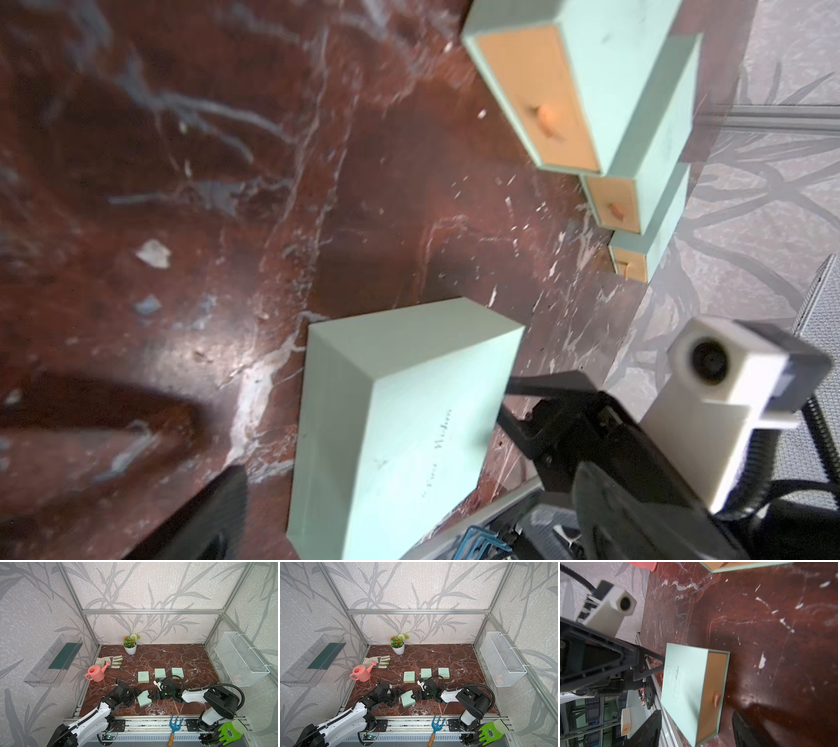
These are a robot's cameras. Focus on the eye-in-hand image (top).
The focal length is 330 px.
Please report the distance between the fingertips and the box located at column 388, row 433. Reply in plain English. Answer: 1.4 centimetres away.
